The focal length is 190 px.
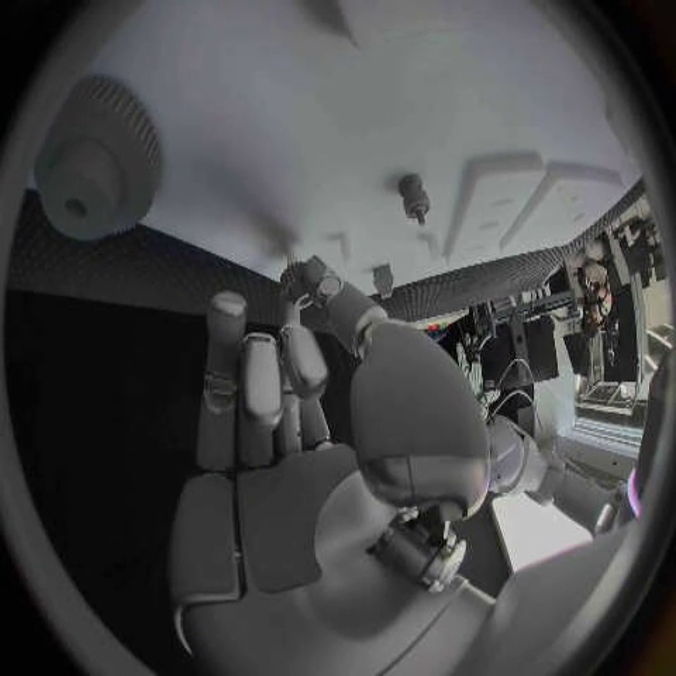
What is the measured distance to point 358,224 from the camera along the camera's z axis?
0.117 metres

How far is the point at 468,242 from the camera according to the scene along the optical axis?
0.139 metres

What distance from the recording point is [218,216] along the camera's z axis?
0.084 m

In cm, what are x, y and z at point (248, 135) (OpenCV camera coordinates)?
(-3.1, -6.0, 5.1)

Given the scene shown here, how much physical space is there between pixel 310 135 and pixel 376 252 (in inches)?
4.33

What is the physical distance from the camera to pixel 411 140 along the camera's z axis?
0.200ft

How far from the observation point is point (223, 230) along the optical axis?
0.095 meters

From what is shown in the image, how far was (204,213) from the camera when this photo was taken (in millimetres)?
78

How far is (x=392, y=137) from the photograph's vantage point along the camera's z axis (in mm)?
60

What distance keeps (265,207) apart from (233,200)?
0.058ft

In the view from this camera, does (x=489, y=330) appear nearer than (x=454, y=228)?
No

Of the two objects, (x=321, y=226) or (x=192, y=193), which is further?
(x=321, y=226)

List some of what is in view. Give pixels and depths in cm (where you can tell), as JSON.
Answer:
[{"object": "grey gear", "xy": [100, 157]}, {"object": "short peg", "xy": [411, 190], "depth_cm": 8.0}, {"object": "task board", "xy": [423, 85]}]

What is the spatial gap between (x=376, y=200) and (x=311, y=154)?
1.83 inches

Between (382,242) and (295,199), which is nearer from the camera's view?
(295,199)

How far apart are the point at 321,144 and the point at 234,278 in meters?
0.128

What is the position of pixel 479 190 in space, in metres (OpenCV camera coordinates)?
(0.085, -0.068, 0.078)

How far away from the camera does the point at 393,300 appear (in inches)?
13.16
